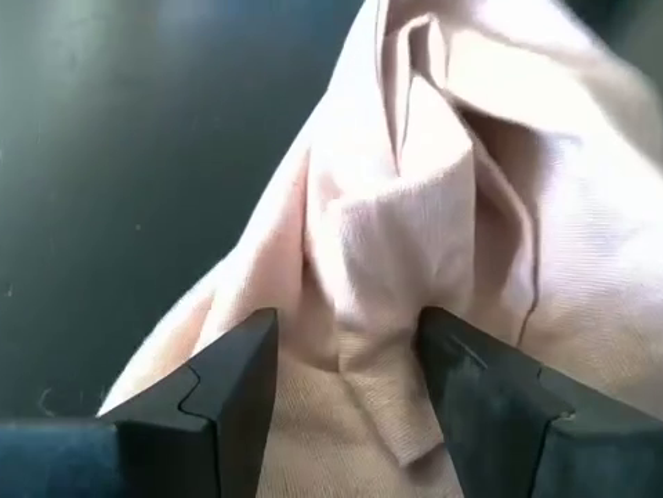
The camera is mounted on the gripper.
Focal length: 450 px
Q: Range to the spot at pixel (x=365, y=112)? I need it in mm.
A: Approximately 116 mm.
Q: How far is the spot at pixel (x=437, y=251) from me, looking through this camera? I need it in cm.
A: Estimated at 10.7 cm.
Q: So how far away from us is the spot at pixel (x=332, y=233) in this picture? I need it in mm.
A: It's 104 mm away.
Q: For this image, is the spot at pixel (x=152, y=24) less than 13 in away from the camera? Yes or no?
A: yes
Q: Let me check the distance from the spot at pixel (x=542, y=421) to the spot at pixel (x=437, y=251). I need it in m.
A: That's roughly 0.050 m.
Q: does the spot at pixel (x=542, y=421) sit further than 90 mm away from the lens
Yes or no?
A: no
